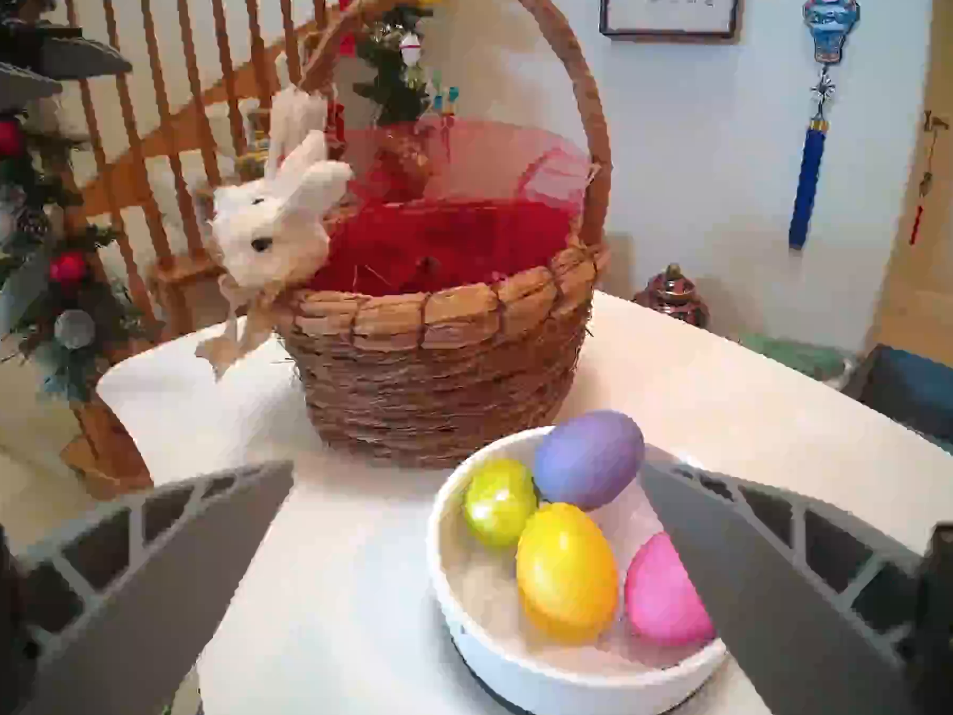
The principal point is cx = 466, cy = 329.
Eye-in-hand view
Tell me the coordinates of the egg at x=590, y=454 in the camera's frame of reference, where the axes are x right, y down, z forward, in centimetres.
(5.4, 5.6, 22.2)
